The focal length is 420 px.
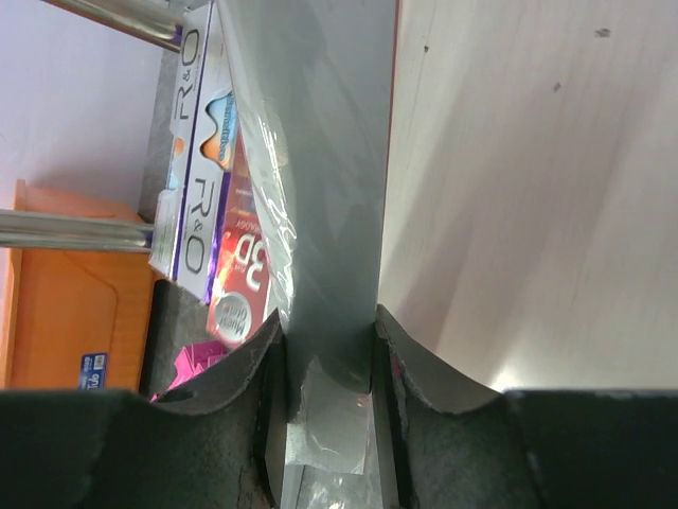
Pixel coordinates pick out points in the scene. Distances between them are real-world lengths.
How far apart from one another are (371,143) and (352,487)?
0.286m

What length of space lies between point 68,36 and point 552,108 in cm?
69.6

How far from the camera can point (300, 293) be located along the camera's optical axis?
10.6 cm

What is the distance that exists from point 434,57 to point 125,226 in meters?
0.256

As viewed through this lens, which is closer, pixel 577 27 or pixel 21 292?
pixel 577 27

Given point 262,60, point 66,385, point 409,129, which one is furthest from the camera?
point 66,385

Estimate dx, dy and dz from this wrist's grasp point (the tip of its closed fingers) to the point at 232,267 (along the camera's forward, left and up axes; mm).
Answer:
(86, 57, 14)

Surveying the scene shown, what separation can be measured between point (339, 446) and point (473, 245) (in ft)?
0.308

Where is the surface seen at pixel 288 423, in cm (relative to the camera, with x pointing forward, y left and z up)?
(12.6, 1.5, -5.1)

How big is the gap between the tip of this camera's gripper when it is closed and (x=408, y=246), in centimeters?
6.3

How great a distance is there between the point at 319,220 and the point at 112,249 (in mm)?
275

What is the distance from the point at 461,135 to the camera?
0.579 ft

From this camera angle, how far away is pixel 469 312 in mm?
171

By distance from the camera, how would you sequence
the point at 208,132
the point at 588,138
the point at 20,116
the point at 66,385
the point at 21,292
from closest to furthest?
the point at 588,138, the point at 208,132, the point at 21,292, the point at 66,385, the point at 20,116

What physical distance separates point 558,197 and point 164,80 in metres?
0.608

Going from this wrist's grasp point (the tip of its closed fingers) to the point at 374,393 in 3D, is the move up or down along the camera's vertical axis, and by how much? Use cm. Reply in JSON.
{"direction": "down", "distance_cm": 2.0}

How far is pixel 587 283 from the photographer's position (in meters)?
0.140

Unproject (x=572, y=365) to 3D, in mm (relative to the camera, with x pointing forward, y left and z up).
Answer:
(143, -82, -38)

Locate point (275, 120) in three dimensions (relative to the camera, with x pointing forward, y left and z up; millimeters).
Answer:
(88, 13, 29)

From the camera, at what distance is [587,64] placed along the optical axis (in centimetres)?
14.2

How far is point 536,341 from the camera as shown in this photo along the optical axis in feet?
0.497

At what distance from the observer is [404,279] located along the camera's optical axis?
7.71 inches

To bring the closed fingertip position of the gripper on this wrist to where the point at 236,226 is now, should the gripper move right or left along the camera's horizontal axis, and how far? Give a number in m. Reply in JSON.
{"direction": "left", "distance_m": 0.054}

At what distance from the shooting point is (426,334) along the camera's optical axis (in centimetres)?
18.6

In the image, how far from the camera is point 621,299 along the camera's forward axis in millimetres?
133

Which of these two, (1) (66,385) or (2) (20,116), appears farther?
(2) (20,116)

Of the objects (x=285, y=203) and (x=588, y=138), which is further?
(x=588, y=138)
